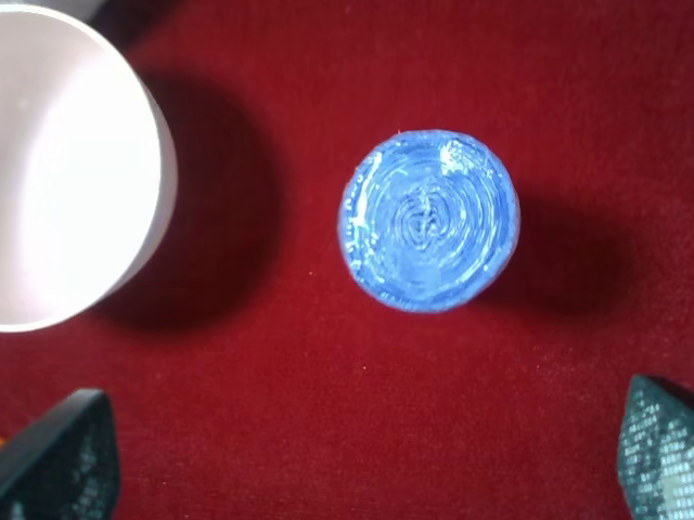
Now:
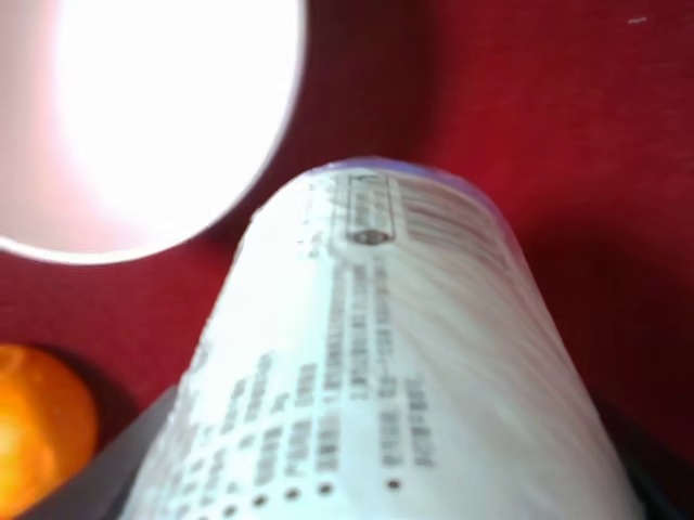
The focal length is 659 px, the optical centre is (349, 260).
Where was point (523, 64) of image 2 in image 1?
[332, 166]
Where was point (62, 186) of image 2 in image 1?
[21, 294]
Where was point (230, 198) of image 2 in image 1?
[122, 267]
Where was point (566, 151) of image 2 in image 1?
hidden
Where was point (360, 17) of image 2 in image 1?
[222, 153]
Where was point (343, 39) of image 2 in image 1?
[212, 169]
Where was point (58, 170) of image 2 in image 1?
[19, 285]
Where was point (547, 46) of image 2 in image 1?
[345, 152]
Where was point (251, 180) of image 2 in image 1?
[134, 253]
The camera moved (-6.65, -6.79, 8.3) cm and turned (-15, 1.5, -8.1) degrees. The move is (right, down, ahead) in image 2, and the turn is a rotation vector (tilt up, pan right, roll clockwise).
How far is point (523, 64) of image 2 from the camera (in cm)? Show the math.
Same point in image 1: (332, 166)
Lens distortion: small
Corrected for the turn = (332, 166) rotated by (15, -1.5, 8.1) degrees = (340, -24)
Disparity in x = 340 − 523 = -183 px
Pixels from centre = 340 − 349 = -9 px
Depth = (focal length × move right − pixels from centre × move ahead) ÷ disparity = (659 × (-6.65) − (-9) × 8.3) ÷ (-183) = (-4382.35 − (-74.7)) ÷ (-183) = -4307.65 ÷ (-183) = 23.5 cm
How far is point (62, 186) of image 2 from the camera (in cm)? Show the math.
Same point in image 1: (21, 294)
Lens distortion: small
Corrected for the turn = (21, 294) rotated by (15, -1.5, 8.1) degrees = (0, 68)
Disparity in y = 68 − 186 = -118 px
Pixels from centre = 68 − 260 = -192 px
Depth = (focal length × move down − pixels from centre × move ahead) ÷ disparity = (659 × (-6.79) − (-192) × 8.3) ÷ (-118) = (-4474.61 − (-1593.6)) ÷ (-118) = -2881.01 ÷ (-118) = 24.4 cm
